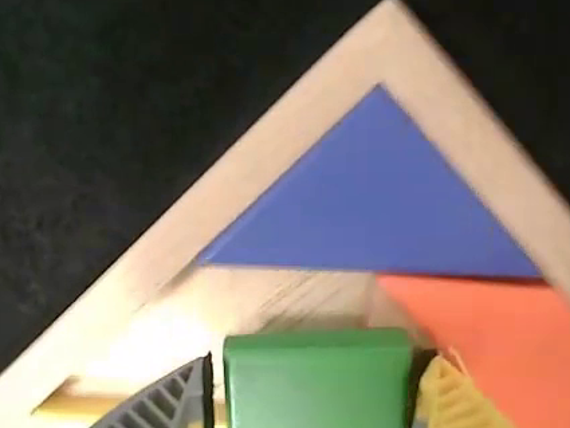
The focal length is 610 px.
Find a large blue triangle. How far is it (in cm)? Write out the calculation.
Location: (377, 195)
Edges: (367, 270), (375, 86)
Apparent size = sqrt((375 - 367)**2 + (270 - 86)**2) = 184 px
Physical size ~ 3.4 cm
Depth = focal length * physical size / apparent size = 610 * 3.4 / 184 = 11.3 cm
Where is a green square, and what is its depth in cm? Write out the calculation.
Location: (318, 413)
Edges: (228, 413), (404, 413)
Apparent size = 404 - 228 = 176 px
Physical size ~ 3.4 cm
Depth = focal length * physical size / apparent size = 610 * 3.4 / 176 = 11.8 cm
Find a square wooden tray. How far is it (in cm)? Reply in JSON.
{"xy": [93, 341], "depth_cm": 12.7}
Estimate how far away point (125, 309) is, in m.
0.12
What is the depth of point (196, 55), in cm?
10.9
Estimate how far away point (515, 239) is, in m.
0.11
